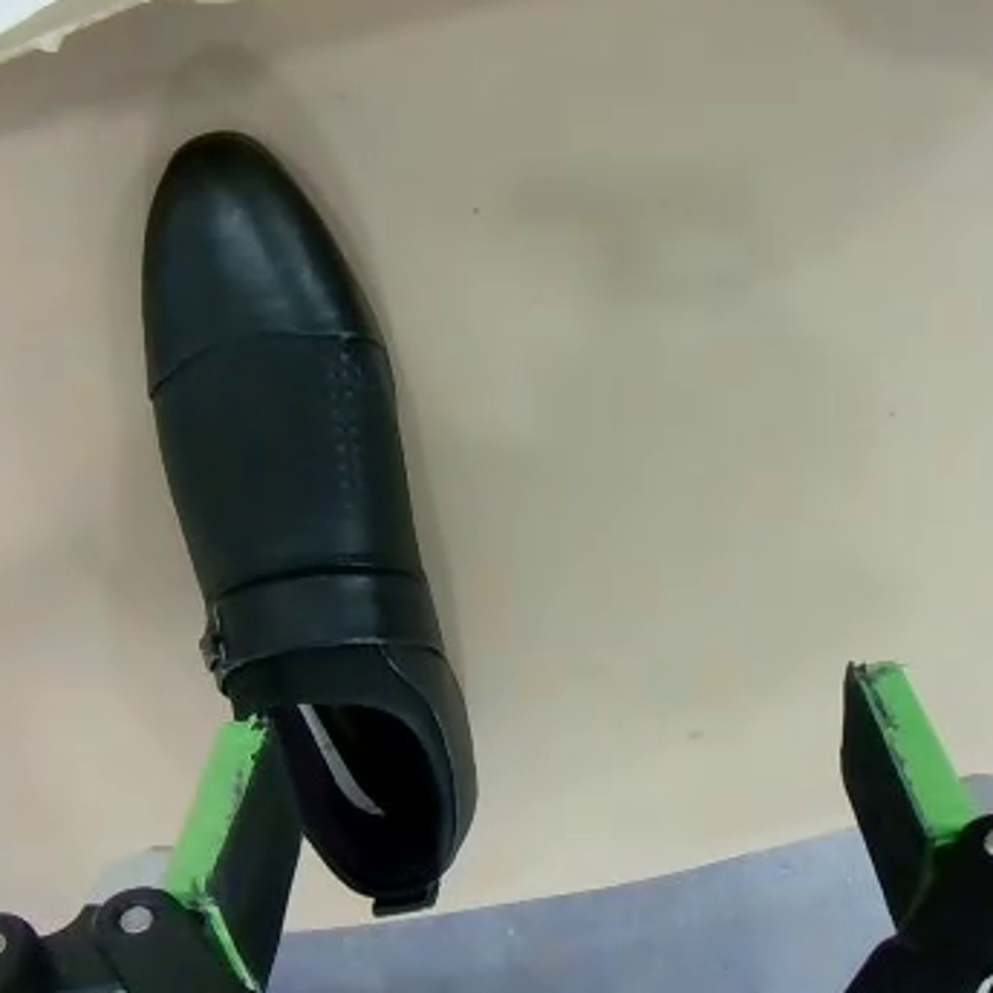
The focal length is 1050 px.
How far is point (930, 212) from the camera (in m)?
0.34
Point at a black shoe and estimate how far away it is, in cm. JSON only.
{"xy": [261, 336], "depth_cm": 32.4}
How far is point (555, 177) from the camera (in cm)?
34.9
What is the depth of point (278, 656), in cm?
30.9
